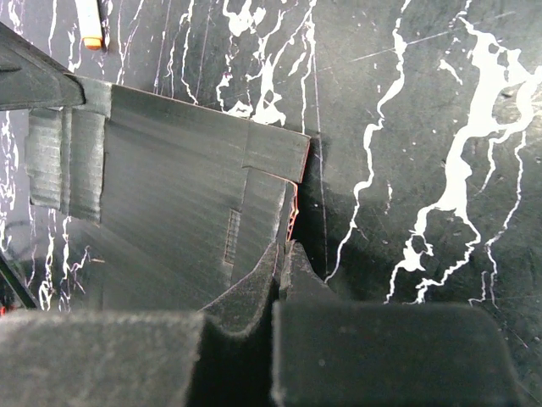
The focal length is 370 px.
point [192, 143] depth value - 21cm
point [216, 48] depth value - 20cm
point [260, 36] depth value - 18cm
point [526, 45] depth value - 11cm
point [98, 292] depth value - 32cm
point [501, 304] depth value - 12cm
